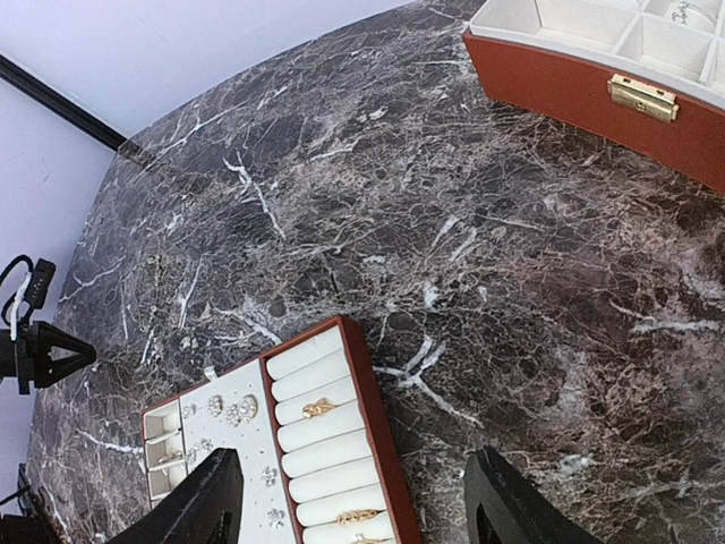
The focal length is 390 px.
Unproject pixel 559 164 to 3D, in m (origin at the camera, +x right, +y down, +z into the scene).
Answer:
(0.123, -0.064, 0.202)

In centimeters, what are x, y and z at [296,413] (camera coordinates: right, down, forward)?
(-3.2, 7.9, 20.9)

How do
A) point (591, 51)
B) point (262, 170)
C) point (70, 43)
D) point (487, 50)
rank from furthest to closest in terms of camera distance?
point (70, 43)
point (262, 170)
point (487, 50)
point (591, 51)

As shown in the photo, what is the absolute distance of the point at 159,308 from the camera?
36.5 centimetres

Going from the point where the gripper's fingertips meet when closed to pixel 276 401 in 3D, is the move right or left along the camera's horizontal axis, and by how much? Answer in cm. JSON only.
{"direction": "left", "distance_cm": 4.6}

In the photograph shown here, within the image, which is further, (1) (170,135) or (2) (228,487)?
(1) (170,135)

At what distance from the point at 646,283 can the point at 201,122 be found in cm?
52.7

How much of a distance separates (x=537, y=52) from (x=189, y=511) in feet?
0.78

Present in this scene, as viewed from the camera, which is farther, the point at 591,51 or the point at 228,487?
the point at 591,51

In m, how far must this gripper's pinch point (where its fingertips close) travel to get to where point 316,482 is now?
0.11

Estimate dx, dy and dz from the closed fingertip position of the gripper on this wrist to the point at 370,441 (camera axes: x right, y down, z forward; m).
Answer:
(0.009, 0.031, 0.086)

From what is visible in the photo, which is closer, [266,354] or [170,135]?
[266,354]

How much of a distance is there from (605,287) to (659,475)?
97 millimetres

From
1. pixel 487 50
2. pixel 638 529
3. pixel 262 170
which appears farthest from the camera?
pixel 262 170

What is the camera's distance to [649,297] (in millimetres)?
152

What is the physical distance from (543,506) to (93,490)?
18.88 inches

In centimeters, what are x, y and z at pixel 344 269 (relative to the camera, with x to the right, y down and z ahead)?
(-0.5, -0.3, 25.7)

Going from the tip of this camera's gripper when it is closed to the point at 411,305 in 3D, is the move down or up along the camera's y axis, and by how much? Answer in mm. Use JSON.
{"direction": "up", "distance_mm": 33}

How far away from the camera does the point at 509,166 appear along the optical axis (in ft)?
0.72

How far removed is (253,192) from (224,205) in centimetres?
3.9

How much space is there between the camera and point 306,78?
1.245 ft

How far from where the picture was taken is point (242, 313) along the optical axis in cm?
29.3

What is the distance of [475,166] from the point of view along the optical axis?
0.23m

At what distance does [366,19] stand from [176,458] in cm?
46.4

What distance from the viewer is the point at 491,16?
198 mm

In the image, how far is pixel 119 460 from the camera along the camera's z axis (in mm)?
320

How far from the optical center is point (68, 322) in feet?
1.71
